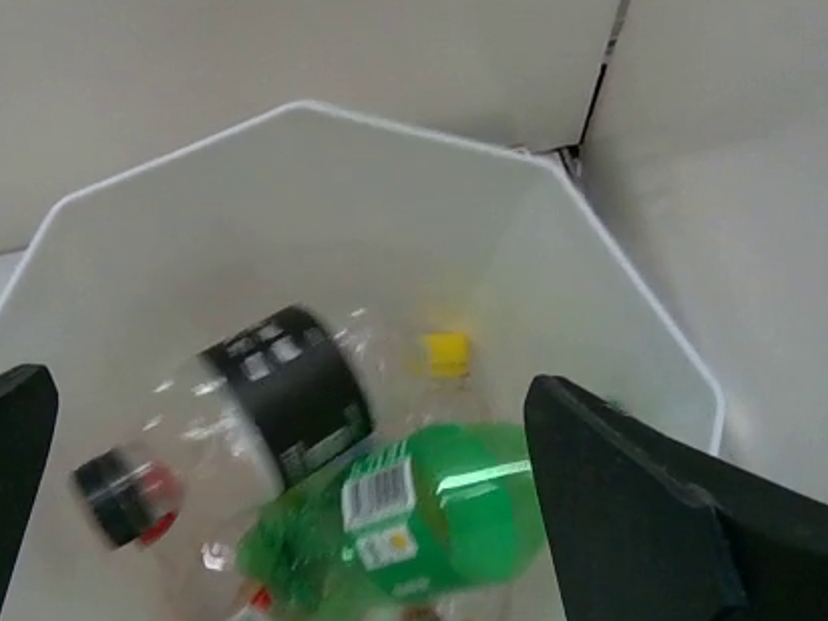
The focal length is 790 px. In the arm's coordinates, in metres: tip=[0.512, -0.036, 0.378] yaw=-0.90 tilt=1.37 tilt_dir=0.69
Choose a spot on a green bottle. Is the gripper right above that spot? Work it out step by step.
Green bottle: pixel (433, 515)
Going straight down, the gripper lands at: (342, 548)
Error right in the picture ≈ 0.031 m
Error up in the picture ≈ 0.006 m
Picture right, in the arm's axes = (cos(yaw), sin(yaw)) = (cos(-0.90), sin(-0.90)) = (0.622, -0.783)
Picture up, in the arm's axes = (-sin(yaw), cos(yaw)) = (0.783, 0.622)
Move = error right · picture right + error up · picture up = 0.031 · (0.622, -0.783) + 0.006 · (0.783, 0.622) = (0.024, -0.021) m
Target = tip + move = (0.512, -0.036) + (0.024, -0.021) = (0.536, -0.057) m
Length of the move = √(0.024² + (-0.021)²) = 0.032 m
Lined up (within 0.02 m)? 0.032 ≥ 0.02, so no
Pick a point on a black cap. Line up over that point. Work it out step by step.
Black cap: pixel (107, 481)
Going straight down, the gripper lands at: (342, 548)
Error right in the picture ≈ -0.093 m
Error up in the picture ≈ 0.028 m
Picture right, in the arm's axes = (cos(yaw), sin(yaw)) = (cos(-0.90), sin(-0.90)) = (0.622, -0.783)
Picture up, in the arm's axes = (-sin(yaw), cos(yaw)) = (0.783, 0.622)
Move = error right · picture right + error up · picture up = -0.093 · (0.622, -0.783) + 0.028 · (0.783, 0.622) = (-0.036, 0.090) m
Target = tip + move = (0.512, -0.036) + (-0.036, 0.090) = (0.476, 0.054) m
Length of the move = √((-0.036)² + 0.090²) = 0.097 m
Lined up before the move (within 0.02 m)? 0.097 ≥ 0.02, so no
